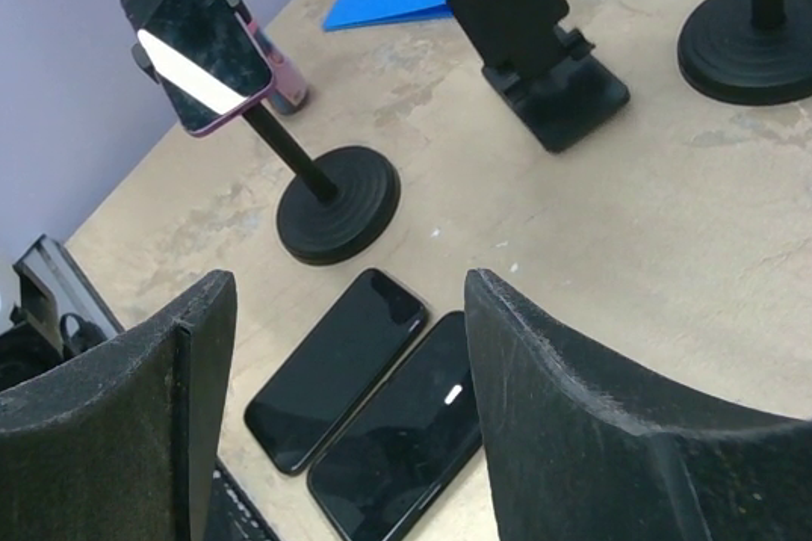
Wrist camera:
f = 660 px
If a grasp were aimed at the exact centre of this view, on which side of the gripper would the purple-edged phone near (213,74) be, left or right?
left
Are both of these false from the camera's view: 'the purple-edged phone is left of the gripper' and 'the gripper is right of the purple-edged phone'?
no
